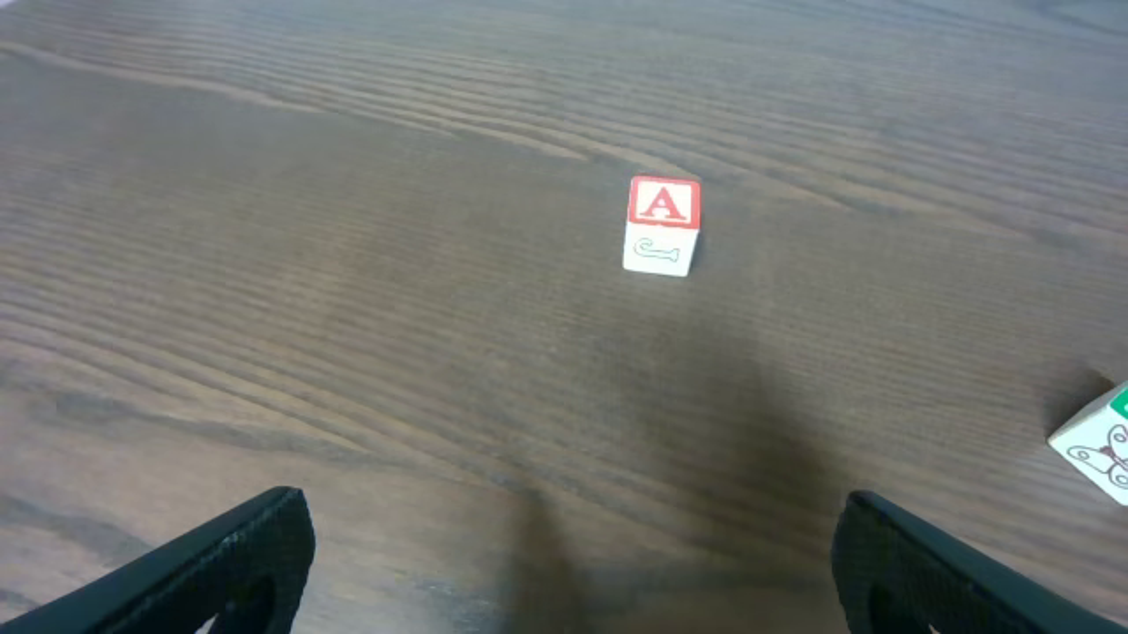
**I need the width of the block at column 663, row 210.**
I'd say 2.9cm.

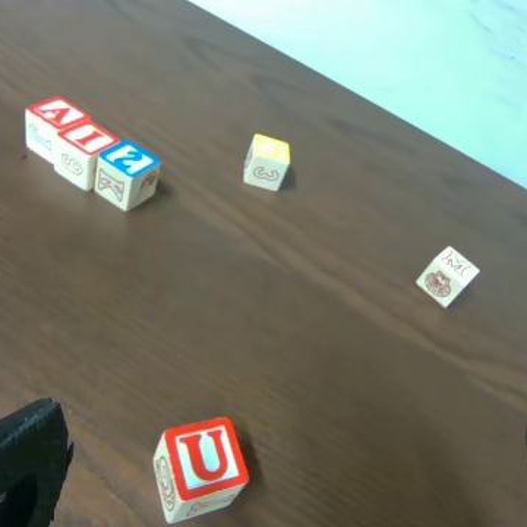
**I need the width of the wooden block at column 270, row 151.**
I'd say 3.1cm.

